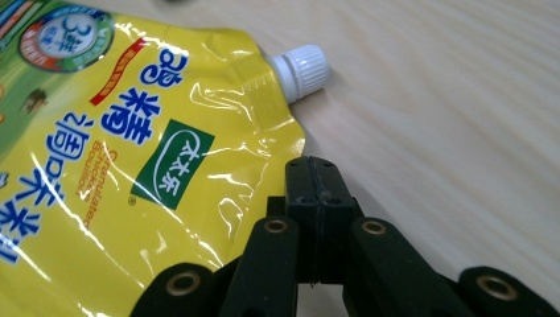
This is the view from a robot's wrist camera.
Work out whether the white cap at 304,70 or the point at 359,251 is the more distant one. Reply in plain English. When the white cap at 304,70 and the point at 359,251 are compared by camera distance, the farther is the white cap at 304,70.
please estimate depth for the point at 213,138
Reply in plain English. The z-distance from the camera to the point at 213,138 is 9.3 cm.
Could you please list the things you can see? I can see a yellow pouch with a white cap and a black gripper, over a pale surface with a wood-like grain.
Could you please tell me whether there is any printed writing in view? Yes, there is.
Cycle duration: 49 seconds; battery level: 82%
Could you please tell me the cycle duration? 49 seconds
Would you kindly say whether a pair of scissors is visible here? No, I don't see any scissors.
